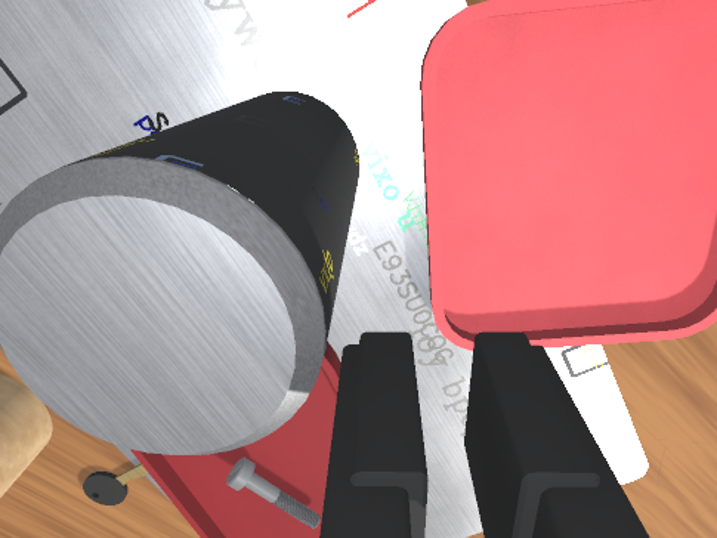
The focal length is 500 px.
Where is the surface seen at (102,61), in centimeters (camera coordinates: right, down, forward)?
(-9.2, -7.5, 18.8)

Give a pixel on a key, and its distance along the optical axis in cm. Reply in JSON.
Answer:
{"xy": [111, 485], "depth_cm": 26.9}

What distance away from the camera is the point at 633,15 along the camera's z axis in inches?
6.71

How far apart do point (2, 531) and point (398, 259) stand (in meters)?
0.289

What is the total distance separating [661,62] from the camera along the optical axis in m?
0.175

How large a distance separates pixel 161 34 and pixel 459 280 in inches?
5.72

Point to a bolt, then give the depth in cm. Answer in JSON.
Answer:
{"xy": [269, 491], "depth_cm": 25.2}

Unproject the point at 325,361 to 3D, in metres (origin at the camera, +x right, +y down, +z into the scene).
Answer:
(-0.014, 0.041, 0.219)

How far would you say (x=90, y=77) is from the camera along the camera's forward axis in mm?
190

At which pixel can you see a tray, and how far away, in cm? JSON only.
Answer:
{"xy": [602, 155], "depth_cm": 18.9}

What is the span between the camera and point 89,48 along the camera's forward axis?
18.6cm

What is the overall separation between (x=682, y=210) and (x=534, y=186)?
0.061 meters

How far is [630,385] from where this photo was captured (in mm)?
232

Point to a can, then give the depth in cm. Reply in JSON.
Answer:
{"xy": [181, 277], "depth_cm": 7.1}

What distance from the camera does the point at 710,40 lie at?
0.564ft

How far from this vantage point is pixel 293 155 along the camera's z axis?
103mm

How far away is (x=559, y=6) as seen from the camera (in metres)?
0.164
